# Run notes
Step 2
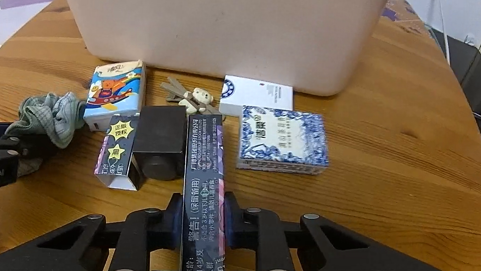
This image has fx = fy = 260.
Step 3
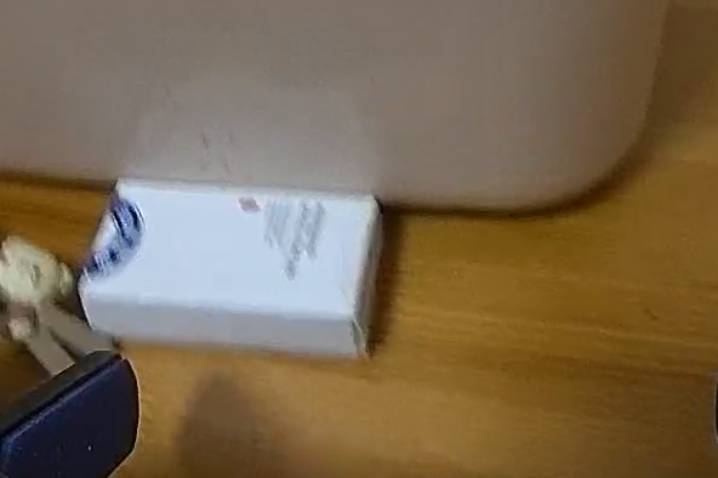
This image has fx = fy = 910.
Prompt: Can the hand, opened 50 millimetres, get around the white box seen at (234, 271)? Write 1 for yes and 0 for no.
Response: 1

